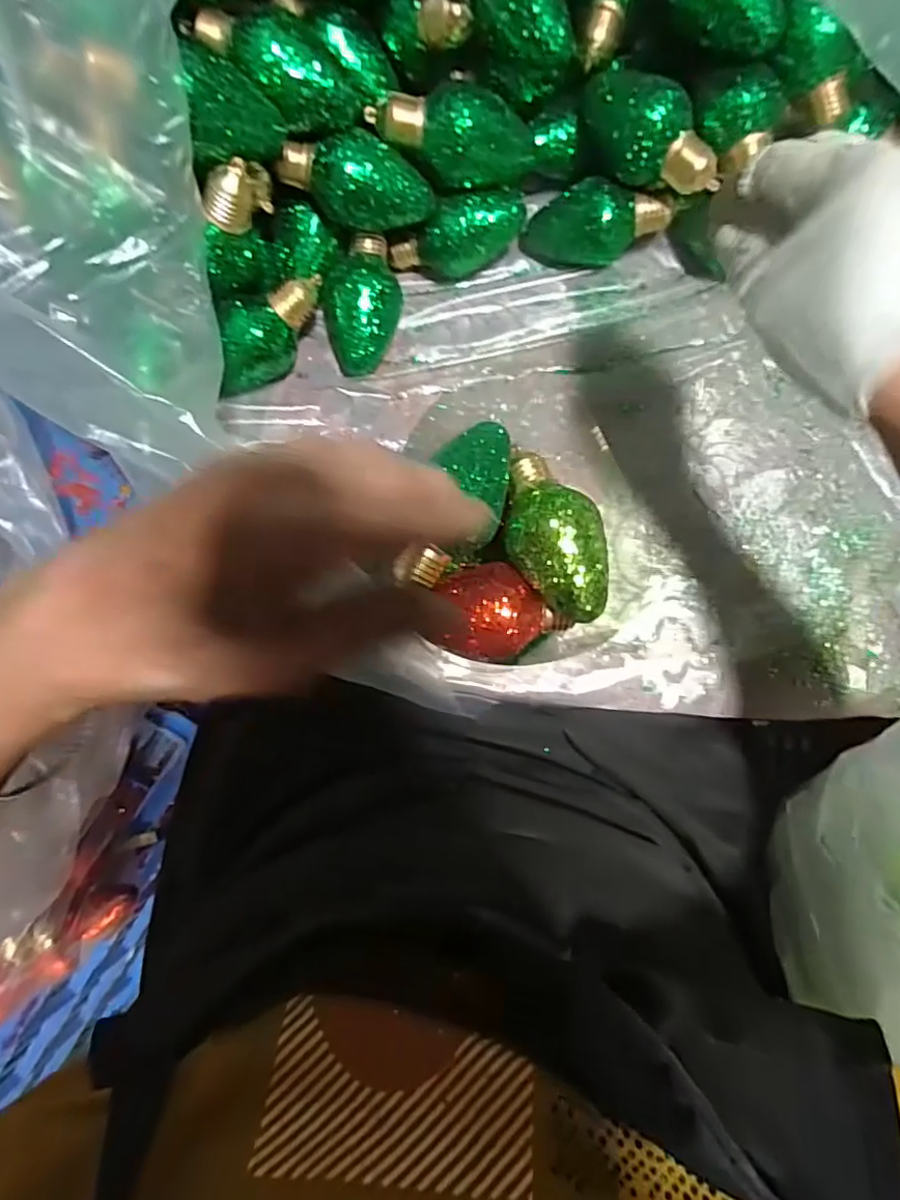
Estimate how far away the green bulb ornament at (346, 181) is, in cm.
37.7
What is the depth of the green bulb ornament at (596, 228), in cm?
41.6
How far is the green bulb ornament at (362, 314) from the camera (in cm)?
41.3
